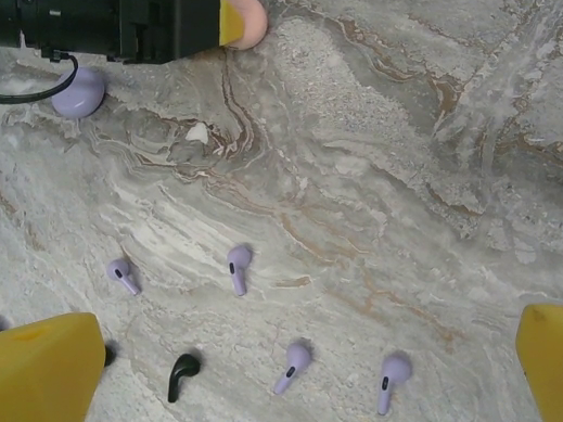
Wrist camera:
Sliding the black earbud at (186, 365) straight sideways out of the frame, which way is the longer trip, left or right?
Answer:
right
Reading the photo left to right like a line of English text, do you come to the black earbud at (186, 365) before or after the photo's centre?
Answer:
before
